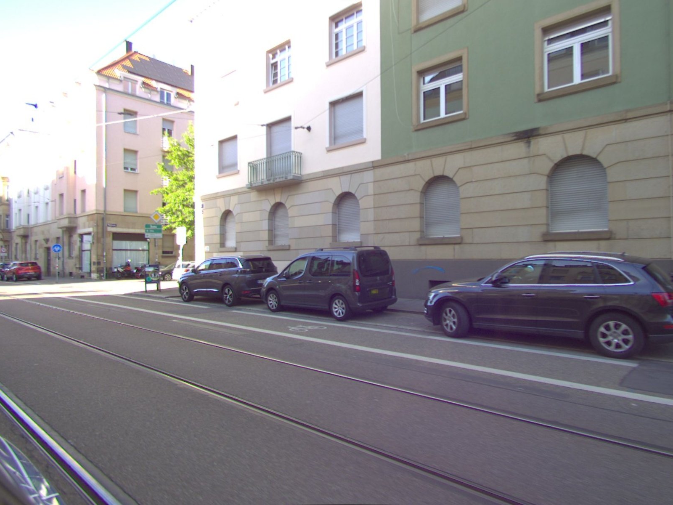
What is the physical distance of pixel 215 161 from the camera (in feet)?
71.3

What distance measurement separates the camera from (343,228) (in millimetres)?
16174

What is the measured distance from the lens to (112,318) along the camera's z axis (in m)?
10.8

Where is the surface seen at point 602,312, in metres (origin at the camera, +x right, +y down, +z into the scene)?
(4.38, 0.96, 6.79)

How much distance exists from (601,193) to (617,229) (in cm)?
104

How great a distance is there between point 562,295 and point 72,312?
488 inches

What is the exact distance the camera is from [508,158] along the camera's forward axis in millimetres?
11563

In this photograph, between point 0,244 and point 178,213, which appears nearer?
point 178,213

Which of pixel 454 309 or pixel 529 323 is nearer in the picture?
pixel 529 323

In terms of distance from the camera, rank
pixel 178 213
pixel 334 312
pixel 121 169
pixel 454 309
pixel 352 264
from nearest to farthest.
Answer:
1. pixel 454 309
2. pixel 352 264
3. pixel 334 312
4. pixel 178 213
5. pixel 121 169

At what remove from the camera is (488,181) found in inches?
470

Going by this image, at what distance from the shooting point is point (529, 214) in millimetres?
11183

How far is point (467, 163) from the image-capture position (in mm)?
12350

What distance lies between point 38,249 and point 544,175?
49577mm

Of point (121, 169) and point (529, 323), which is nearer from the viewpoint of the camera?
point (529, 323)

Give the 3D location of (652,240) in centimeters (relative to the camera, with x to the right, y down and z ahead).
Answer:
(721, -28, 936)

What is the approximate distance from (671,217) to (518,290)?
4.74 metres

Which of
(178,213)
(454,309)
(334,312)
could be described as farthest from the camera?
(178,213)

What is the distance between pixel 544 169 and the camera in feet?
35.7

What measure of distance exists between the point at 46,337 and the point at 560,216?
39.5 ft

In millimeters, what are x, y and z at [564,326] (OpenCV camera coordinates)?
(3810, 1195, 6889)

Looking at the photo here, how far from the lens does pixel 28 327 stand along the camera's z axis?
9.47m

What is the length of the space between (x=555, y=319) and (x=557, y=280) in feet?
2.15
